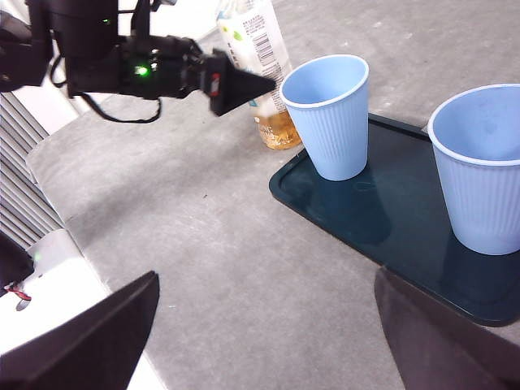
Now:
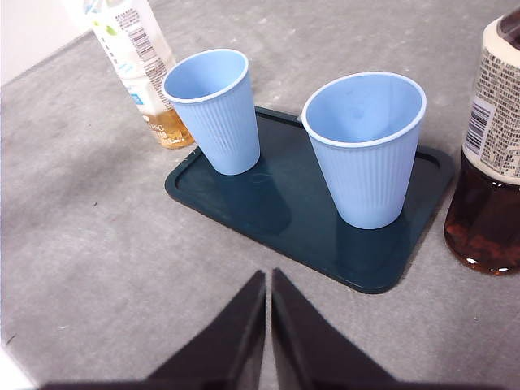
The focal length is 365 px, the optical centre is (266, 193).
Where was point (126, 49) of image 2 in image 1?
[248, 54]
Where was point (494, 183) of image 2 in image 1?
out of view
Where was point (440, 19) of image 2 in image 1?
out of view
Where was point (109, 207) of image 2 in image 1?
[216, 200]
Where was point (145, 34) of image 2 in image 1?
[267, 39]
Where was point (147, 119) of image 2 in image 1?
[258, 120]
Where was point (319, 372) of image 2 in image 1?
on the gripper
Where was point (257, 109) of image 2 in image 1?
[369, 116]
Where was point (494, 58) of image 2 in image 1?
out of view
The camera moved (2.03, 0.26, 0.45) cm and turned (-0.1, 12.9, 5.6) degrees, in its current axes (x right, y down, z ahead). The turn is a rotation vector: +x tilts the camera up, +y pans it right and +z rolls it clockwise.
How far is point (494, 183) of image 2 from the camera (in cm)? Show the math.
Match in image 1: out of view, so can't triangulate
Depth: about 20.8 cm
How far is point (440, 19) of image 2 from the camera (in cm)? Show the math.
Match in image 1: out of view, so can't triangulate
Depth: about 50.9 cm
